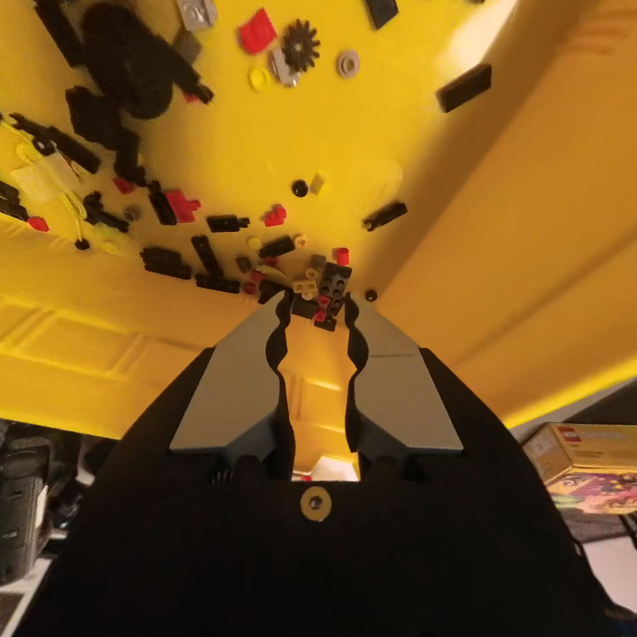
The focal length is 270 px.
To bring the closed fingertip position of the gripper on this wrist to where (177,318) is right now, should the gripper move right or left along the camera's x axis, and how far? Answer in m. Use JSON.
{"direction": "left", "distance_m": 0.085}

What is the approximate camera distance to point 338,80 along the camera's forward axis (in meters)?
0.104

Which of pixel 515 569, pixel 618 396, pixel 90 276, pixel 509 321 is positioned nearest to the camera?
pixel 515 569

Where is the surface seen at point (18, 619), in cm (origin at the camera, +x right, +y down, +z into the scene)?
(-74.9, 75.1, 66.6)

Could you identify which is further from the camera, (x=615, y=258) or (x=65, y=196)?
(x=65, y=196)

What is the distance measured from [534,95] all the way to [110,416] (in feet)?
0.724

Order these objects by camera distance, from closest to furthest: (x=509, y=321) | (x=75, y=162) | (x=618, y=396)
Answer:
(x=509, y=321), (x=75, y=162), (x=618, y=396)

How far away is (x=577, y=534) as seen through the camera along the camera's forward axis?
3.496 metres

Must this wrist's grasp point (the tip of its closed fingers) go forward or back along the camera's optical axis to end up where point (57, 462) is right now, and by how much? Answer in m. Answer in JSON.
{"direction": "forward", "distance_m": 0.029}

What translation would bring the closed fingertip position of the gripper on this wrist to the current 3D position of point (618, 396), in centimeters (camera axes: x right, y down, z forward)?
(27.7, 8.5, 9.3)

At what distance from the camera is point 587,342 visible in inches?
2.71

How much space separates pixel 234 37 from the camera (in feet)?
0.320

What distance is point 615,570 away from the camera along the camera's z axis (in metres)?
3.329

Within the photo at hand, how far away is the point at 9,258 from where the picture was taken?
0.482 ft

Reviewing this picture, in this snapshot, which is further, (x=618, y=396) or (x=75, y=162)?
(x=618, y=396)

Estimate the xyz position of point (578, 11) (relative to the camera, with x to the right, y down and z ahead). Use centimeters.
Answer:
(8.5, -10.1, 8.8)

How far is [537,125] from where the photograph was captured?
97 mm

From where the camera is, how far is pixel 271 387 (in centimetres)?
7.9

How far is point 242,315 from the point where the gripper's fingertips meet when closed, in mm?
58

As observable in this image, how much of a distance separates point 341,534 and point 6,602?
1225 millimetres

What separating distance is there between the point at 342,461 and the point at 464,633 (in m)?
0.117

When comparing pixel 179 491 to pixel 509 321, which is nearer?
pixel 179 491

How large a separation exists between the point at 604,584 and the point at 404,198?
5.587 meters

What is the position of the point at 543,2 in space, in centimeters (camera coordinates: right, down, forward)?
(7.4, -10.3, 8.7)

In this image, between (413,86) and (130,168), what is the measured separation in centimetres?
13.1

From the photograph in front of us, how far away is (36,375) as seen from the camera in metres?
0.123
